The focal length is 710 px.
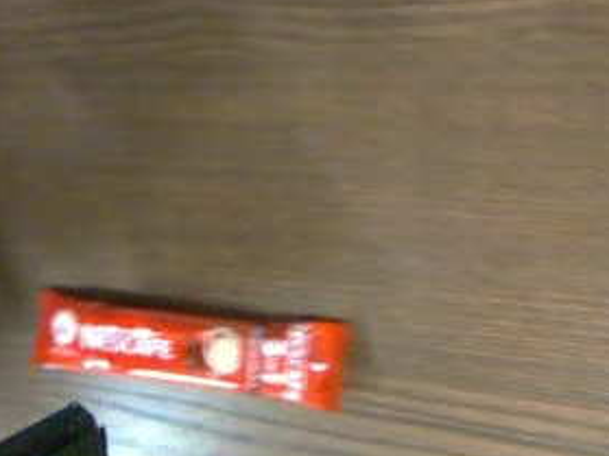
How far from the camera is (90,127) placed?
0.343 metres

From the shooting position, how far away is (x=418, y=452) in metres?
0.282

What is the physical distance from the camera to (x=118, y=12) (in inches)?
13.04

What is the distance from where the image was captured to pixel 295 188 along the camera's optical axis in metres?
0.297

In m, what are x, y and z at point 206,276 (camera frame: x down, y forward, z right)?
(0.020, 0.321, -0.040)

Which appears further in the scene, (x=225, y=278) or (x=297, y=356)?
(x=225, y=278)

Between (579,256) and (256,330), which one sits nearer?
(579,256)

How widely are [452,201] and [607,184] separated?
0.058 meters

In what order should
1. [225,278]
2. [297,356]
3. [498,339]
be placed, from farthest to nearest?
[225,278], [297,356], [498,339]

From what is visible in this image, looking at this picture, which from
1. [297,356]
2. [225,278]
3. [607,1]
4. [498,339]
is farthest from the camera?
[225,278]

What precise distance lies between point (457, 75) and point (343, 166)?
0.059 metres

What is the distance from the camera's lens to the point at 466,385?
27.0cm

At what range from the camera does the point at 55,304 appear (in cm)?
35.1

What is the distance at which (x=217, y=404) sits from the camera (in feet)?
1.062

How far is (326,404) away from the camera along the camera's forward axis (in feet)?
0.955

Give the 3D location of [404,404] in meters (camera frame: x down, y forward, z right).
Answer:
(0.070, 0.282, 0.041)

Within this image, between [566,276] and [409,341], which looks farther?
[409,341]

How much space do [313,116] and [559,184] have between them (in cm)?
10.3

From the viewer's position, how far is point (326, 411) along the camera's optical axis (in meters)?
0.299

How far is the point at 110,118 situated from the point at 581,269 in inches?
8.56

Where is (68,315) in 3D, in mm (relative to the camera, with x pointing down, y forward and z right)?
(39, 346, -103)

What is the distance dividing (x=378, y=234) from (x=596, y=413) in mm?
106

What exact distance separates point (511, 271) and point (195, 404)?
155 mm
